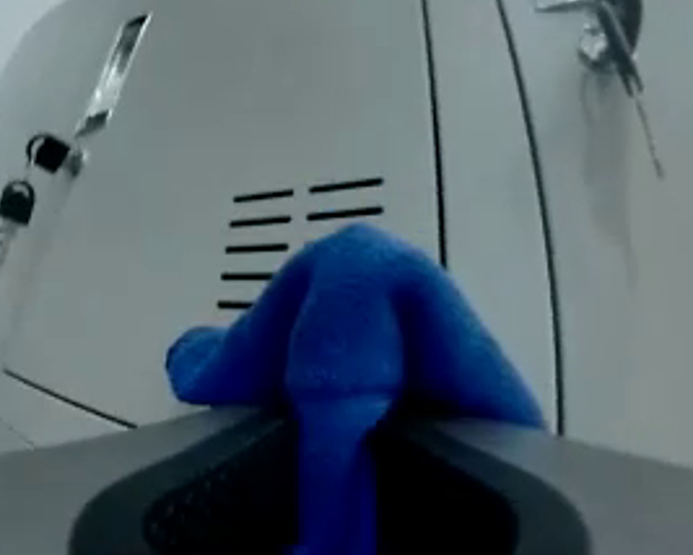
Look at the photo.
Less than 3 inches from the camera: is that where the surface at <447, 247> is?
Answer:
No
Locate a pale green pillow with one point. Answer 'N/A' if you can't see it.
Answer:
N/A
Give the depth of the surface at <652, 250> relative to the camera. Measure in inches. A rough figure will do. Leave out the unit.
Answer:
4
